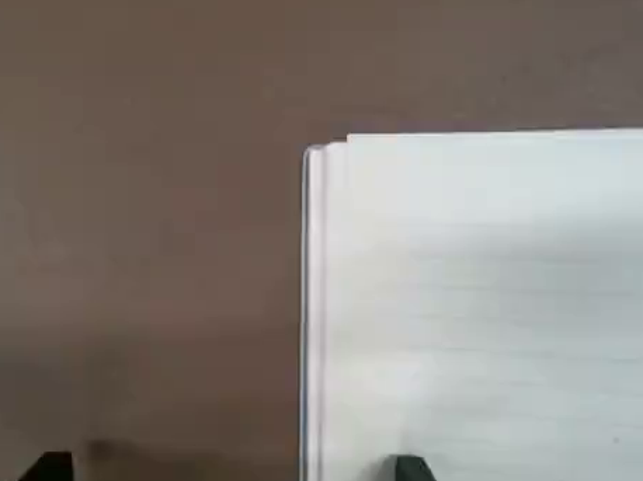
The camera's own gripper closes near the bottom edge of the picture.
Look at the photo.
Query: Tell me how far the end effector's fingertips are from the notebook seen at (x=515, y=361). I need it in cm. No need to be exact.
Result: approximately 8 centimeters
